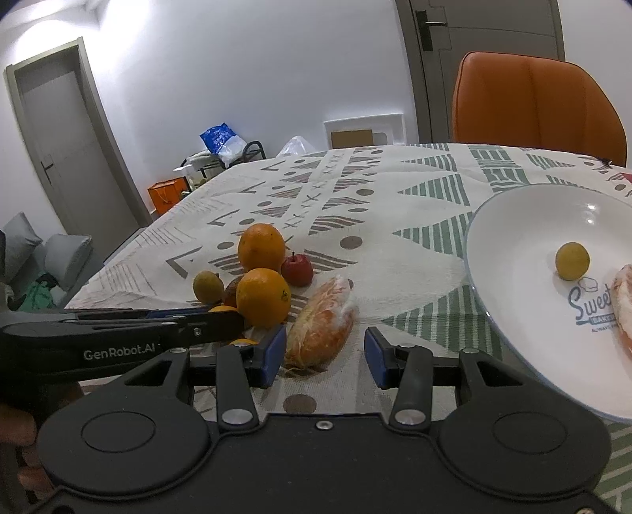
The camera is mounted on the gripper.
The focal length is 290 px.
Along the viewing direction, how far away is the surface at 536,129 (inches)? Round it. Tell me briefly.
That's 20 in.
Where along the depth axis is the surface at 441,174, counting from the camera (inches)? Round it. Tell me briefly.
Looks like 12 in.
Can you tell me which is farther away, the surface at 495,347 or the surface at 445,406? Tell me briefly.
The surface at 495,347 is further away.
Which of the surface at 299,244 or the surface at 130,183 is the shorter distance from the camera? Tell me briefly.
The surface at 299,244, by the look of it.
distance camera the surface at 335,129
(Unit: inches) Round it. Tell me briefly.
The surface at 335,129 sits about 63 in away.
